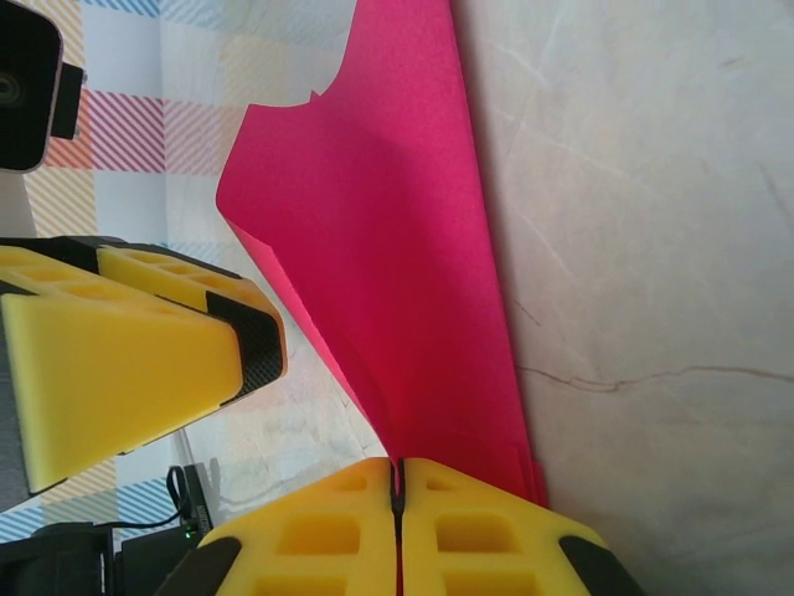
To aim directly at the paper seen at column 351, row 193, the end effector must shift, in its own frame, up.
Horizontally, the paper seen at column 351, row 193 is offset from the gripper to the left.
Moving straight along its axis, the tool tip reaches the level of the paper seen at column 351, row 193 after 1.7 in.
